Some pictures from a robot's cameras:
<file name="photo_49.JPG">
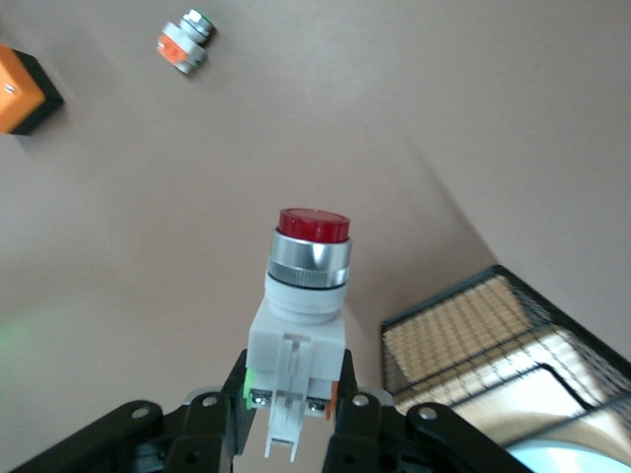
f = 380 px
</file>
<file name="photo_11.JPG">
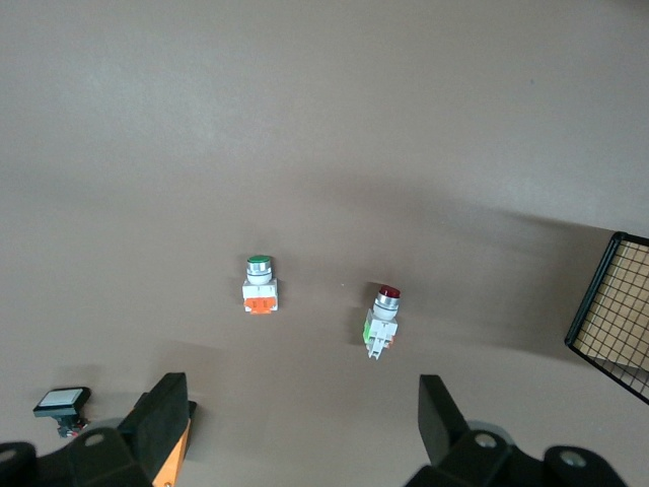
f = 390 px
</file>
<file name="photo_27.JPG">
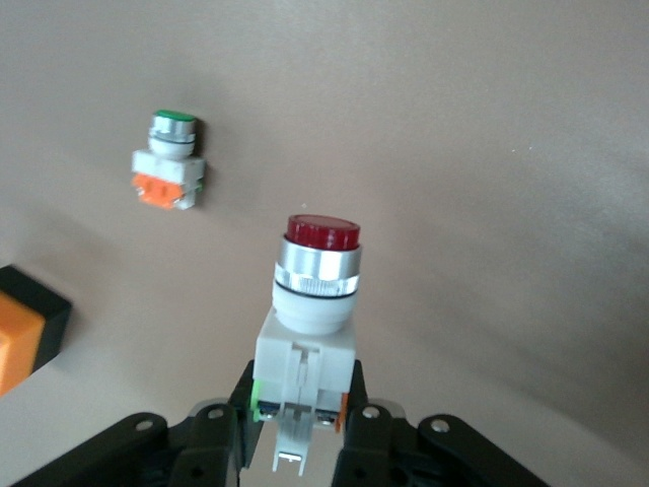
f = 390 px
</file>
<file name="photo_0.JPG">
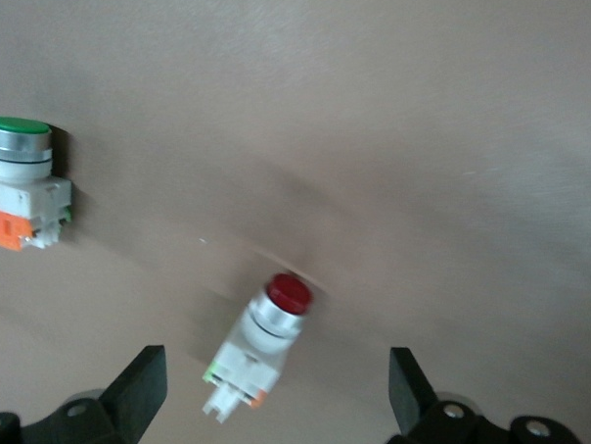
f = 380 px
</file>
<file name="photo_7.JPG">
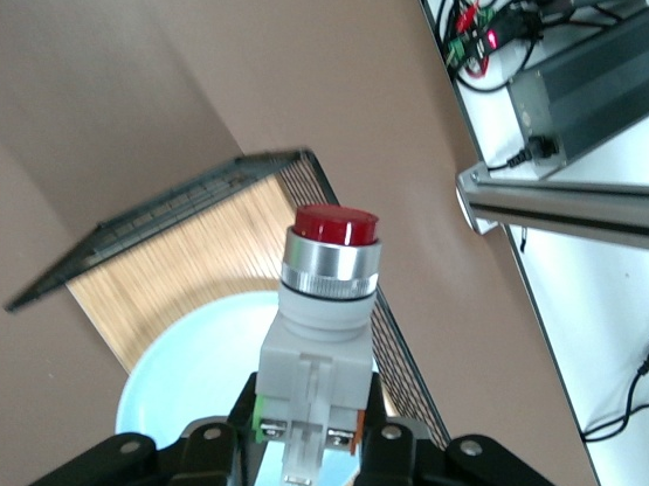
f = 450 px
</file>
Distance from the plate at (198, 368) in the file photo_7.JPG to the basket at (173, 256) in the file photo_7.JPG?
~0.080 m.
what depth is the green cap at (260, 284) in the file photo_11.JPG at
~0.446 m.
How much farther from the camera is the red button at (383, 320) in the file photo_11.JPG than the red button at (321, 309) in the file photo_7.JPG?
0.340 m.
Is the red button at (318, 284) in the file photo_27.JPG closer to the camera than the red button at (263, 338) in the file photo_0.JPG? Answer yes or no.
Yes.
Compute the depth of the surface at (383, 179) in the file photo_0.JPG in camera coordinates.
~0.185 m.
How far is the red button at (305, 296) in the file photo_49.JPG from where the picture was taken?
~0.120 m.
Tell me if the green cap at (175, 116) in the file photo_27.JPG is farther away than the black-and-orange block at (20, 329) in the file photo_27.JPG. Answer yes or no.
No.
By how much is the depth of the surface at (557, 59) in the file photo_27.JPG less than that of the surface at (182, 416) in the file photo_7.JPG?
0.100 m.
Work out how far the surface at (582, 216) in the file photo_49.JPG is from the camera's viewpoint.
~0.413 m.
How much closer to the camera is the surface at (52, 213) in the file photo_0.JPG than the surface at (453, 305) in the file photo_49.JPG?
0.219 m.
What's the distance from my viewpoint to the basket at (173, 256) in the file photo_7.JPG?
~0.302 m.
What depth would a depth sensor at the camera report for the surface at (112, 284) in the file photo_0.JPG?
~0.228 m.
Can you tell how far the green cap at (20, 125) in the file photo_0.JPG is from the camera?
~0.187 m.
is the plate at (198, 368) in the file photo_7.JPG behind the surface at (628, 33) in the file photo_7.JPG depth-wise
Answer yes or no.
No.
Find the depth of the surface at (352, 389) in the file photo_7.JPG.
~0.119 m.
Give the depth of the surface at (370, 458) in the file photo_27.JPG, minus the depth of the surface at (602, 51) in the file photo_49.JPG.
-0.293 m.
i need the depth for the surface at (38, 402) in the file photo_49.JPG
~0.574 m.
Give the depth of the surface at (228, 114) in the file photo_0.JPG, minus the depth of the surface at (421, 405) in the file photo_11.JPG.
0.037 m.
